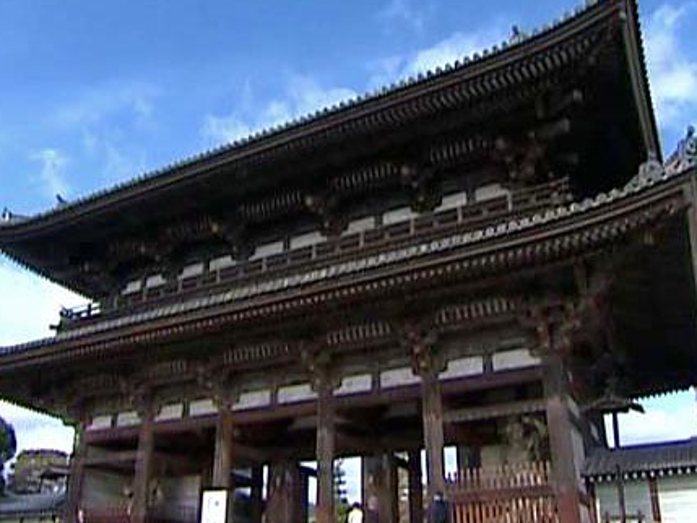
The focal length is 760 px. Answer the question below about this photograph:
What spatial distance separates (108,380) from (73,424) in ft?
6.32

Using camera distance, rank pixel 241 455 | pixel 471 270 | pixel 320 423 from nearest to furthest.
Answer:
pixel 471 270, pixel 320 423, pixel 241 455

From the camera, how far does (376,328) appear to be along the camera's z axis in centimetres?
1547

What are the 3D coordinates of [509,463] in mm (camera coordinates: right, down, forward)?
(3177, 4001, 14917)

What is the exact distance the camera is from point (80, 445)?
19.3 meters

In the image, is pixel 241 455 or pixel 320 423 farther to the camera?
pixel 241 455

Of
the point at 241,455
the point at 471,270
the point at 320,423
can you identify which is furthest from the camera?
the point at 241,455

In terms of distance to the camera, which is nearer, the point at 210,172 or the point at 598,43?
the point at 598,43

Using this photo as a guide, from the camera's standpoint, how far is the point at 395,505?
734 inches

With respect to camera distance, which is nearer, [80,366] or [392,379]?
[392,379]

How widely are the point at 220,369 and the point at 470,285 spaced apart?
648 centimetres

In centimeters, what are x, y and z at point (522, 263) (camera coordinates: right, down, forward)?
(299, 5, 1314)

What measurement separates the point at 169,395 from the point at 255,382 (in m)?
2.59

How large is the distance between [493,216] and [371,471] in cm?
711

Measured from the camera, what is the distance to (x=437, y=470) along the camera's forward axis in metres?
14.1

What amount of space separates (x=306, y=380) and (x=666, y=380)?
9.39 metres

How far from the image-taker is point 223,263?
66.0 ft

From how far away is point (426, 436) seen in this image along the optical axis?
14.4m

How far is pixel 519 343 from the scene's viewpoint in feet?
47.5

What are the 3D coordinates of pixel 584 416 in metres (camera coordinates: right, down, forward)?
(4.75, 3.13, 15.30)

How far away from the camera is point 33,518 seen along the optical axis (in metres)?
25.4

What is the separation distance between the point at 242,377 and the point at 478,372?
572 cm

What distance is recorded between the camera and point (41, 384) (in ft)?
64.6
